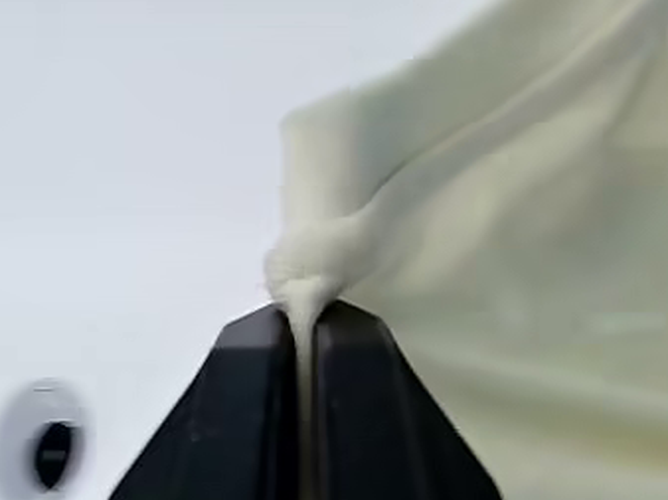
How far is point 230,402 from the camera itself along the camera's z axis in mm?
67

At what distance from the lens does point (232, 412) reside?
0.066m

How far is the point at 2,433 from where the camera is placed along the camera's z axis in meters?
0.313

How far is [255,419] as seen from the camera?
6.4 cm

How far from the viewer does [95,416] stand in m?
0.291

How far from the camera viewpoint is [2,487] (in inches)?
11.75
